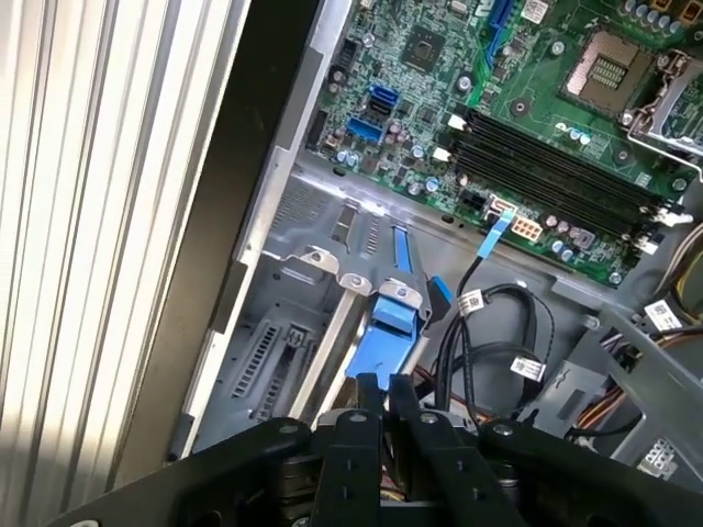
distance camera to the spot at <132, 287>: 360 mm
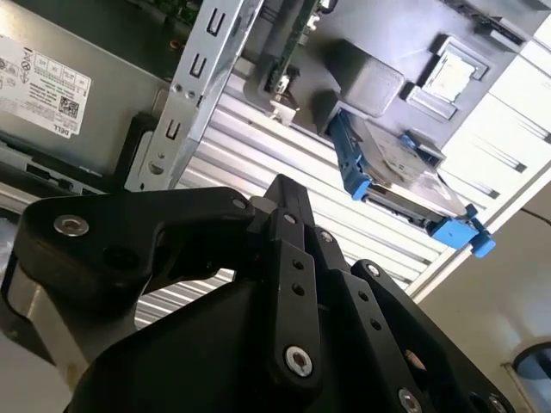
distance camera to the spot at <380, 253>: 452 mm
